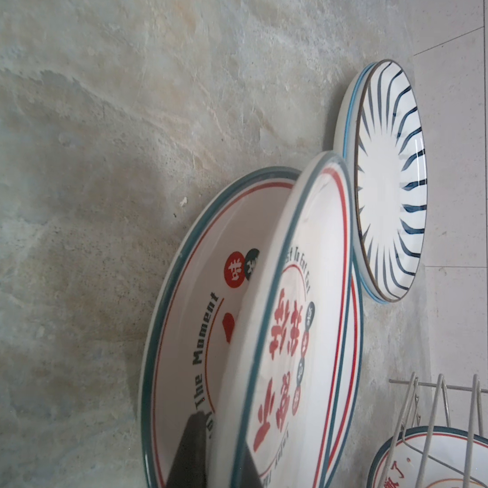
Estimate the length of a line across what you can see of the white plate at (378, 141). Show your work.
True size ~ 20.4 cm
Edges: (364, 70), (408, 289)
Size in pixels = sqrt((408 - 364)**2 + (289 - 70)**2) = 223 px
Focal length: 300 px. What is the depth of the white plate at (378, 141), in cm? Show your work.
Depth = focal length * true size / size in pixels = 300 * 20.4 / 223 = 27.4 cm
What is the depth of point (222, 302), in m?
0.15
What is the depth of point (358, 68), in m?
0.29
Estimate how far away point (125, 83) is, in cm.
12.4
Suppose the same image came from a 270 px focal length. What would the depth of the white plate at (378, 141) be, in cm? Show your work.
Depth = focal length * true size / size in pixels = 270 * 20.4 / 223 = 24.7 cm
